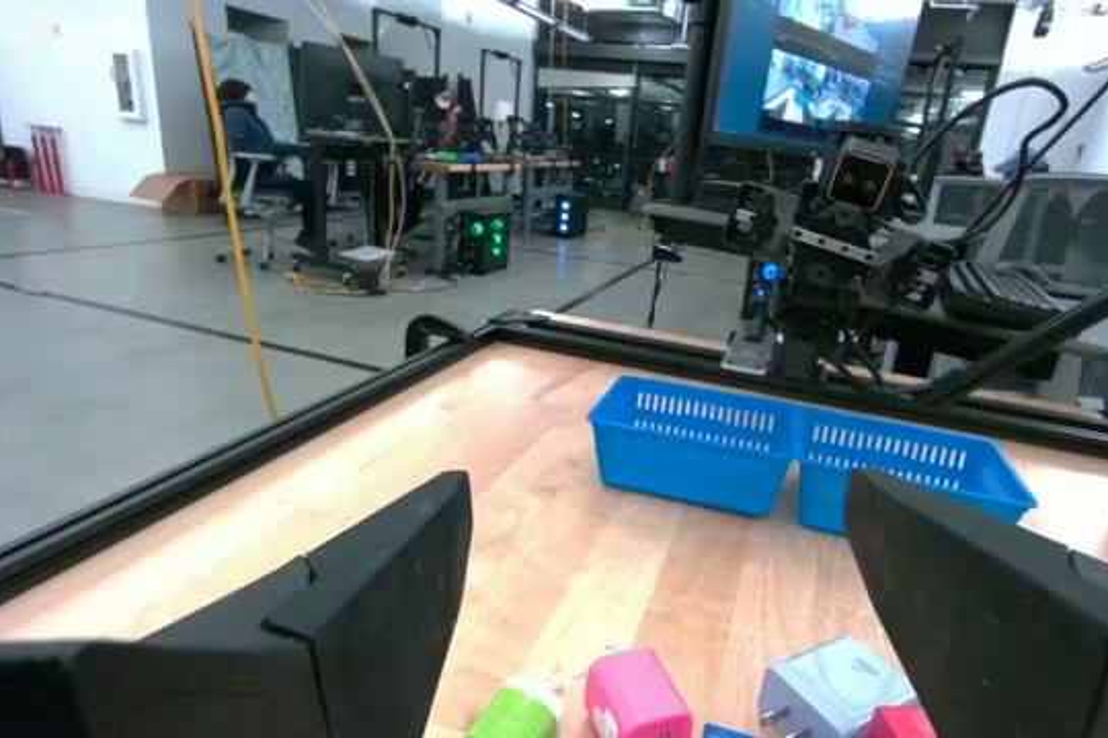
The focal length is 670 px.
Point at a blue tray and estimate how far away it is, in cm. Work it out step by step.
Position in the image: (696, 443)
Opposite edges: (592, 421), (789, 464)
Span in pixels = √((789 − 592)² + (464 − 421)²) = 202 px
Physical span ≈ 13.9 cm
Depth = focal length × physical span ÷ span in pixels = 670 × 13.9 ÷ 202 = 46.1 cm
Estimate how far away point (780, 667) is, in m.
0.305
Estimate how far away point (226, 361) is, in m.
2.901
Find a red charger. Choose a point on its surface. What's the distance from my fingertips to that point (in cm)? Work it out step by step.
Where the fingertips would meet: pixel (656, 492), depth ≈ 11.0 cm
Red charger: pixel (637, 708), depth ≈ 26.7 cm
Ahead = object depth − fingertip depth = 26.7 − 11.0 = 15.7 cm
Right of the fingertips ≈ 0.7 cm
Down from the fingertips ≈ 11.5 cm
Total distance = √(ahead² + right² + down²) = √(15.7² + 0.7² + 11.5²) = 19.5 cm
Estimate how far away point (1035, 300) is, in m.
0.895
